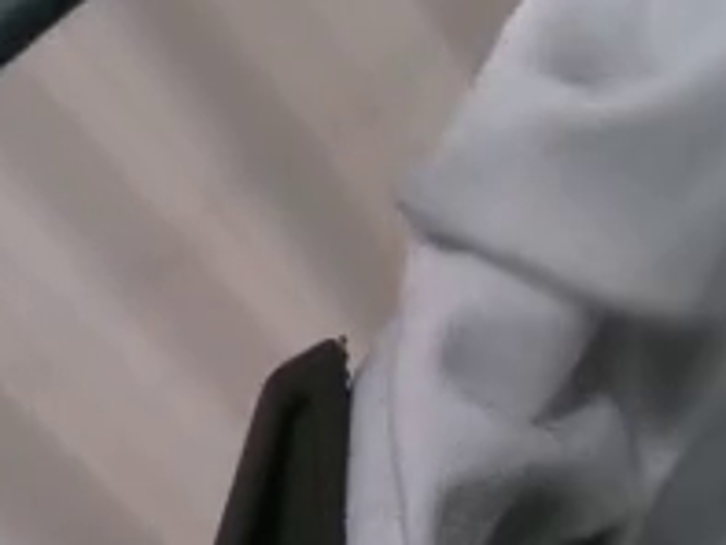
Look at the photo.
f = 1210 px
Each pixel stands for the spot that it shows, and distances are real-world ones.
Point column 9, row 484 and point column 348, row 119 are 0.497 meters apart.
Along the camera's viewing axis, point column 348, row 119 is 1.141 meters out.
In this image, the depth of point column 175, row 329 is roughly 1.174 meters.
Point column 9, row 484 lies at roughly 1.183 meters from the camera.
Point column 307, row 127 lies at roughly 1.134 meters from the camera.
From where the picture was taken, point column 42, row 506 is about 1.202 meters away.
